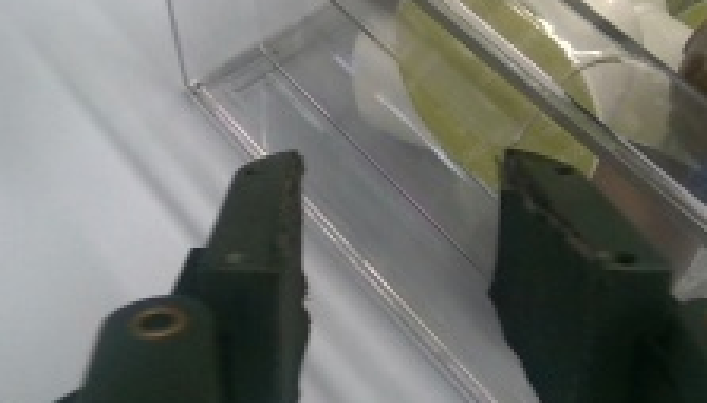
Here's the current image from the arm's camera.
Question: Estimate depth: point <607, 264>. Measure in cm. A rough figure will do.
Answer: 7 cm

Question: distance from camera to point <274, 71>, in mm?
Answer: 229 mm

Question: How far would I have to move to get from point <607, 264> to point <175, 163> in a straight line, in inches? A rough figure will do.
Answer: 6 in

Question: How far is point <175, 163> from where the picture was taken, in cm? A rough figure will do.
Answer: 21 cm

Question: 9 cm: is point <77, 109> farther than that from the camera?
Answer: yep

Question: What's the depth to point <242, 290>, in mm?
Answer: 75 mm

